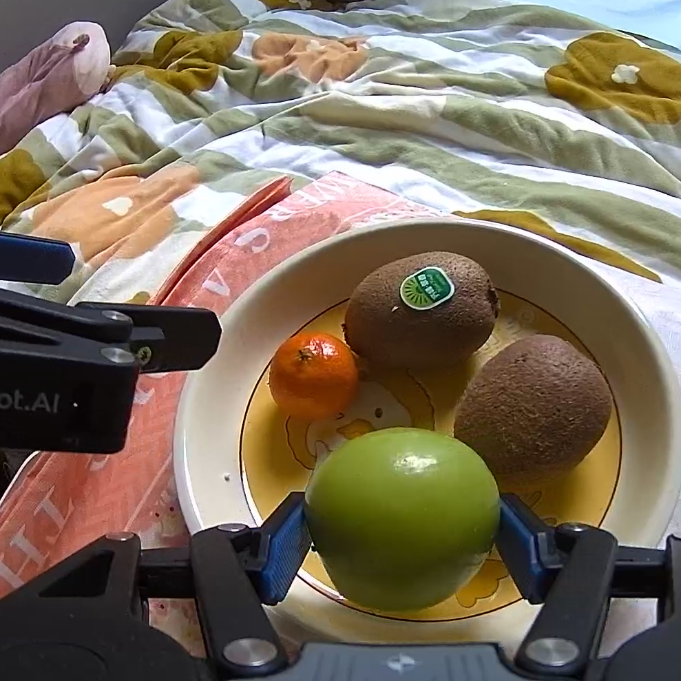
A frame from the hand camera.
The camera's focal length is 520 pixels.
Determine whether the green apple at pixel <401, 509> is wider than 1 inch. Answer in JSON.
Answer:
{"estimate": true}
What's the distance between the pink plush at pixel <65, 71> and the green apple at pixel <401, 509> in inches? Answer in JSON.
Answer:
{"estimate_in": 39.5}
How far does the camera sit from the green apple at pixel <401, 509> in inches? Answer in JSON.
Answer:
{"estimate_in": 4.5}
